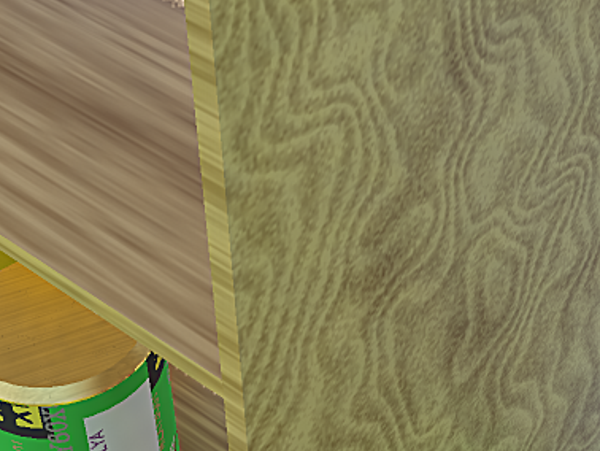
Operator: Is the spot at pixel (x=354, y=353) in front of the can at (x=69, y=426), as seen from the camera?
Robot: yes
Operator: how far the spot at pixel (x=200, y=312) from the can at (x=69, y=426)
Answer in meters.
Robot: about 0.157 metres
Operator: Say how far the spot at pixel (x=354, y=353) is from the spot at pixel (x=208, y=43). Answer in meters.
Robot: about 0.127 metres
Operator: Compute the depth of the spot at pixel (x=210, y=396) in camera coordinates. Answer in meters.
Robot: about 0.630 metres
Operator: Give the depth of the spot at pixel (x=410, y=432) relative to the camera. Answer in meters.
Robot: about 0.427 metres
